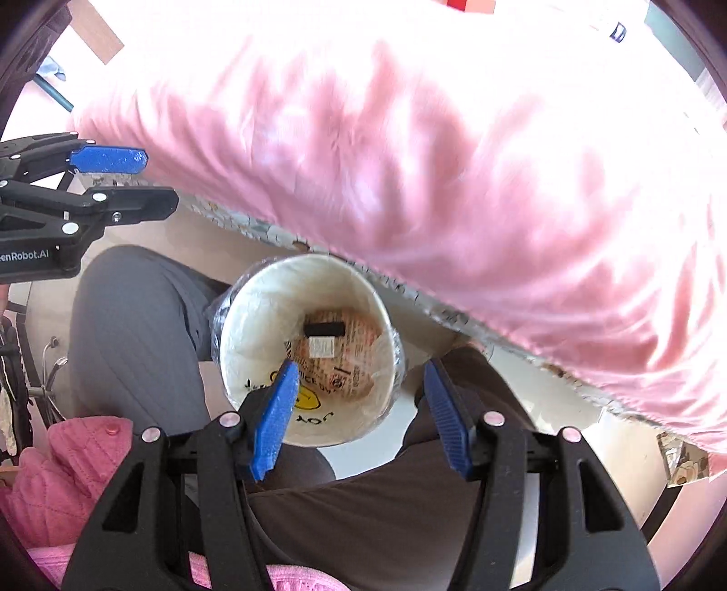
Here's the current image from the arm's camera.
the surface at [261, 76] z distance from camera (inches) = 5.2
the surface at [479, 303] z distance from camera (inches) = 7.5
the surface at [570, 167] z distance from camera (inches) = 3.8
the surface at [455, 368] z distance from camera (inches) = 17.0
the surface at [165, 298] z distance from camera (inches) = 11.2
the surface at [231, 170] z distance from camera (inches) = 7.5
